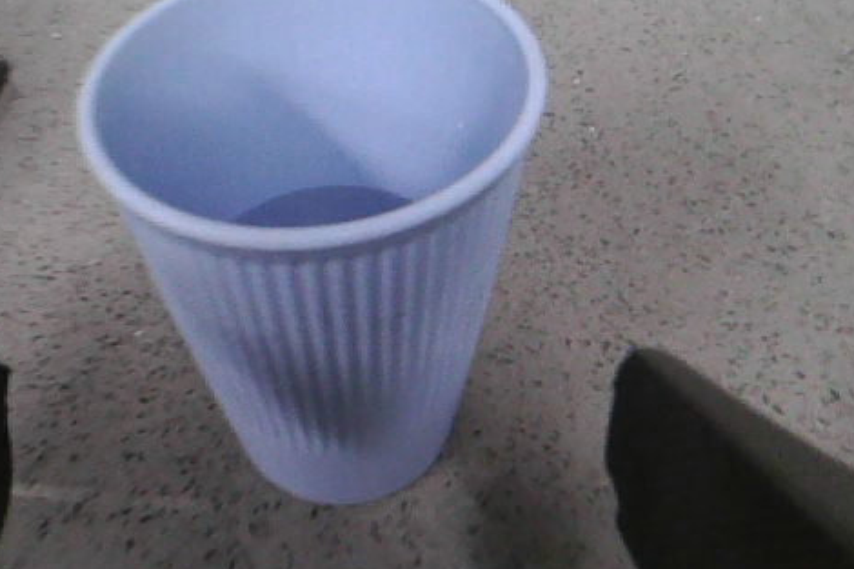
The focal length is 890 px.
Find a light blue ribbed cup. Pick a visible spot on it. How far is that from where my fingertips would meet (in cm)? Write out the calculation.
Where the fingertips would meet: at (321, 422), depth ≈ 11.7 cm
Light blue ribbed cup: at (298, 95), depth ≈ 19.8 cm
Ahead = object depth - fingertip depth = 19.8 - 11.7 = 8.1 cm
Right of the fingertips ≈ -0.5 cm
Down from the fingertips ≈ -5.1 cm
Straight-line distance = sqrt(ahead^2 + right^2 + down^2) = sqrt(8.1^2 + (-0.5)^2 + (-5.1)^2) = 9.6 cm
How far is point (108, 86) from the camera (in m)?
0.164
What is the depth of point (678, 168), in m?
0.287
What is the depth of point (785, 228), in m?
0.265
